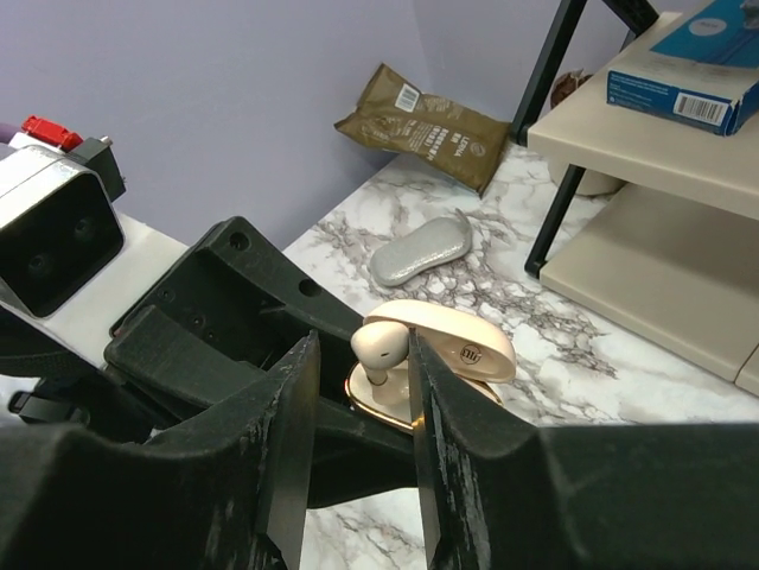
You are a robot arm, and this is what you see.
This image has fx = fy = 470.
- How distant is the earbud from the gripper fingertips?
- About 0.5 centimetres
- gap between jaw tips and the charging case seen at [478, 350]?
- About 3.6 centimetres
